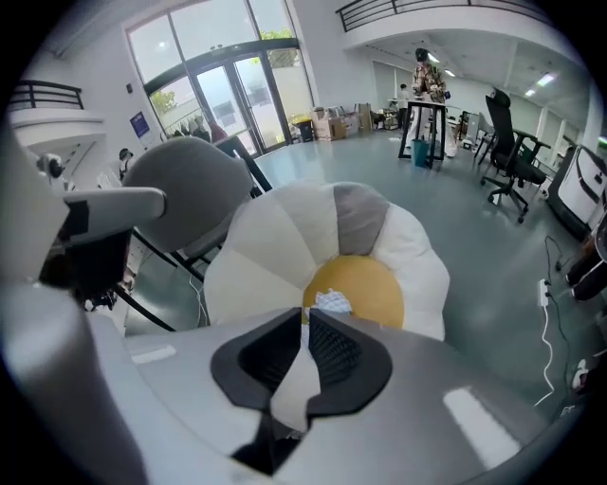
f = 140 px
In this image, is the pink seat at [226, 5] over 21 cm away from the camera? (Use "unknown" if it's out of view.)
unknown

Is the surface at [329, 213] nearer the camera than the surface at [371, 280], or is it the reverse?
The surface at [371, 280]

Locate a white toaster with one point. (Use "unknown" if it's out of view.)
unknown

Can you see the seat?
Yes

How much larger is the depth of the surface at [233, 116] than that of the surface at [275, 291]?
171.8 cm

